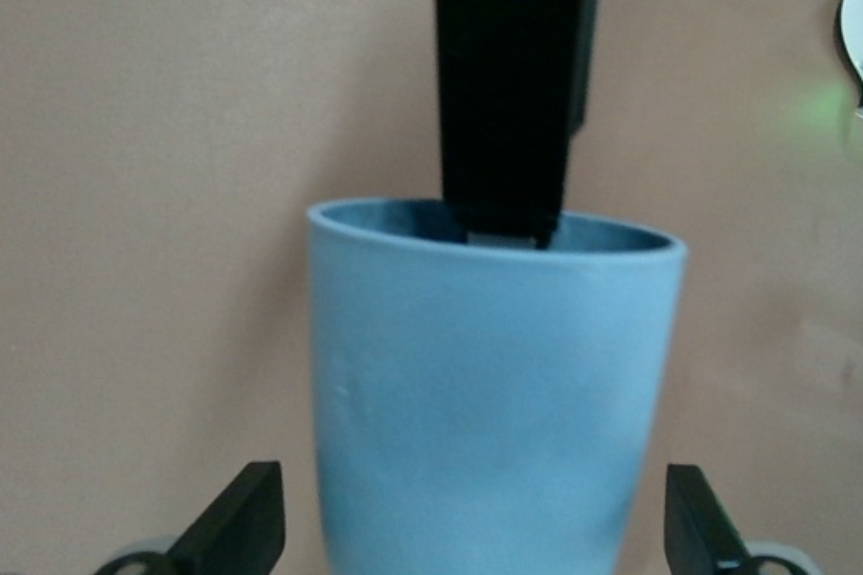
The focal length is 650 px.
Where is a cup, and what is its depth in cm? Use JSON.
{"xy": [488, 376], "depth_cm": 11.4}
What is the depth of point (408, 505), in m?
0.121
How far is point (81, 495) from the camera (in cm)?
40.7
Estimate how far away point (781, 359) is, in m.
0.625
